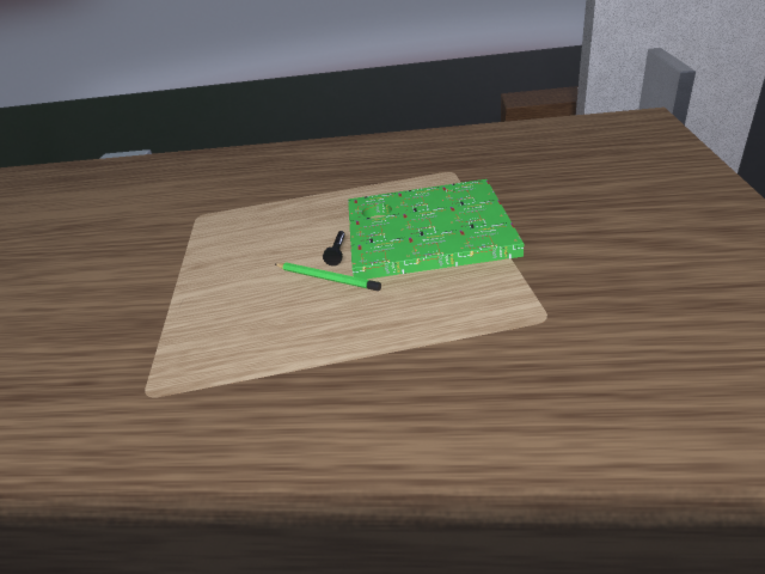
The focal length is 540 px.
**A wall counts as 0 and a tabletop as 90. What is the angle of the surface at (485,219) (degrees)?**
About 90 deg

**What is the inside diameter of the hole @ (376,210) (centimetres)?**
About 4 centimeters

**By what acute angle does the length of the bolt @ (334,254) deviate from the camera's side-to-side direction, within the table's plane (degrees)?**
About 82 deg

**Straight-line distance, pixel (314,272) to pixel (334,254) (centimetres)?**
About 3 centimeters

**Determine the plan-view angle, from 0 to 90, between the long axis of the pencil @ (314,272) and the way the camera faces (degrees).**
About 57 deg

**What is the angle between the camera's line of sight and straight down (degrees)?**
About 55 deg

